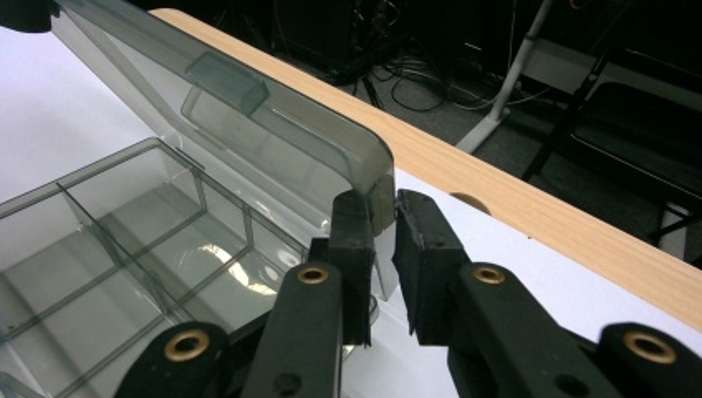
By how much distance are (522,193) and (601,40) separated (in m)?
1.325

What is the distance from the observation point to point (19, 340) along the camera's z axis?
188 millimetres

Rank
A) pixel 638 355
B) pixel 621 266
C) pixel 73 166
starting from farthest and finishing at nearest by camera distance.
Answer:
1. pixel 621 266
2. pixel 73 166
3. pixel 638 355

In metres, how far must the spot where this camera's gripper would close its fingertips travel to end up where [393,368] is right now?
0.127

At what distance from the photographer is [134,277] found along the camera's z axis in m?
0.218

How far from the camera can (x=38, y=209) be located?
212 millimetres

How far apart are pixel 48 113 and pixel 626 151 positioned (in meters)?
1.028

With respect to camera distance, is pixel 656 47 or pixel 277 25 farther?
pixel 277 25

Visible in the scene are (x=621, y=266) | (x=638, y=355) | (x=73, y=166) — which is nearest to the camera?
(x=638, y=355)

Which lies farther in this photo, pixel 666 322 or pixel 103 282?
pixel 666 322

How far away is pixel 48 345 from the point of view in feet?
0.618

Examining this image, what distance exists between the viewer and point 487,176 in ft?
1.197

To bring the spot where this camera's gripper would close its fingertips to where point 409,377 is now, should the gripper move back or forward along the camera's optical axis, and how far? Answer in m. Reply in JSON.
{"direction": "forward", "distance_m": 0.087}

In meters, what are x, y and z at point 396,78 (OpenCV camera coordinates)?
(0.227, -0.585, 1.763)

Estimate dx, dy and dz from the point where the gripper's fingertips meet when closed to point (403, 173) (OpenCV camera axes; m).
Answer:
(0.038, -0.029, 0.204)

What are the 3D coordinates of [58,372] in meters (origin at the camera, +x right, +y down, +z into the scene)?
(-0.147, 0.088, 0.181)

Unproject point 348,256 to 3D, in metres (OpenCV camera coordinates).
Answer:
(0.000, 0.012, 0.074)

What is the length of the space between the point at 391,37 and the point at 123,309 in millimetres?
1897

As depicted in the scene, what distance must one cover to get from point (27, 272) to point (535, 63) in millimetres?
1568

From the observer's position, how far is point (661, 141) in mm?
833

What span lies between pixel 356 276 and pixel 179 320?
0.170m

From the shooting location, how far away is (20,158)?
0.278 m

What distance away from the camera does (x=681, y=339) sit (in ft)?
0.765

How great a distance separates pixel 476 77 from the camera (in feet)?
6.069

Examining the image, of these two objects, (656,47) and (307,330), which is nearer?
(307,330)

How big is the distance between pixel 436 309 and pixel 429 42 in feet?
6.451

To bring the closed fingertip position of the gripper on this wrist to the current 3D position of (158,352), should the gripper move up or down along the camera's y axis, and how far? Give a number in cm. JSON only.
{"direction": "down", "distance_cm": 1.6}
